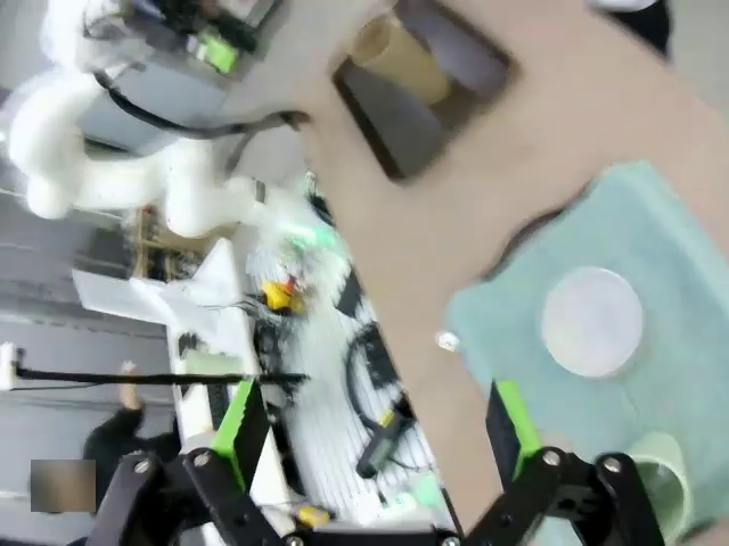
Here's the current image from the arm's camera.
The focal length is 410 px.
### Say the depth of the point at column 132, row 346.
roughly 310.2 cm

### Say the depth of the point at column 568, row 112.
roughly 48.8 cm

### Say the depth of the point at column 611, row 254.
roughly 42.7 cm

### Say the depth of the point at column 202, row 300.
roughly 140.3 cm

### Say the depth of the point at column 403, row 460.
roughly 77.4 cm

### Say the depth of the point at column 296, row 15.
roughly 295.5 cm

